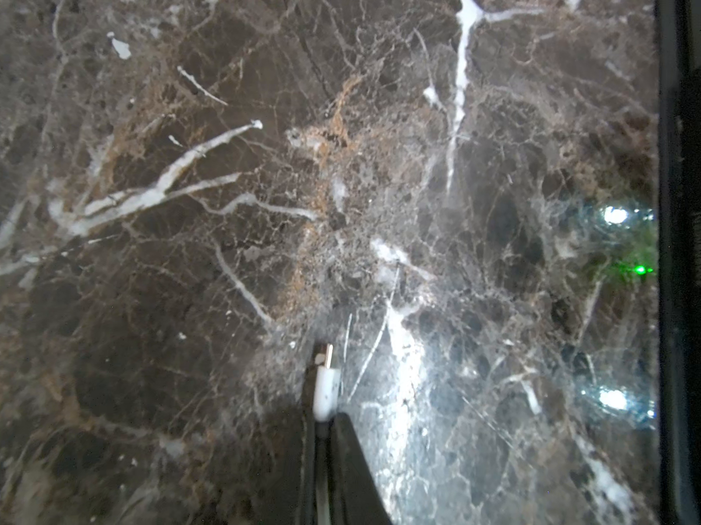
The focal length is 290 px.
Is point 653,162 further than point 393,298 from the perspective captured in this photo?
Yes

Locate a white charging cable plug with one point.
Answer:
[324,386]

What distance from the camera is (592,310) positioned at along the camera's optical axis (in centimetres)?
13.4

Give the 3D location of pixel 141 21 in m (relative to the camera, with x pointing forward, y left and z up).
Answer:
(0.122, 0.094, 0.102)

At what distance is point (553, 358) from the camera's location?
0.125 meters

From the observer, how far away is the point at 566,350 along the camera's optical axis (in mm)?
127

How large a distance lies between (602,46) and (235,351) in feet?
0.780

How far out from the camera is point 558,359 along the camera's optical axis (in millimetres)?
125

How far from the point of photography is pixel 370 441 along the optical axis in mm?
103

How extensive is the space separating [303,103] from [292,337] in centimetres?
9.5

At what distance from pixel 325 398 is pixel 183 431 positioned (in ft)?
0.155

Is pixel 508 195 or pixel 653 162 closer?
pixel 508 195

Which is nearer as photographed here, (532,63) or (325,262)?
(325,262)

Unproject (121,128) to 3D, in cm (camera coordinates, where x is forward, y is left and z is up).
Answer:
(10.9, 9.2, 5.1)

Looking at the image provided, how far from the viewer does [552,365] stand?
124mm

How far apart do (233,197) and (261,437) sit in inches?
3.24

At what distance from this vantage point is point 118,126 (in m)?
0.109

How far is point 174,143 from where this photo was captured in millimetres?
112
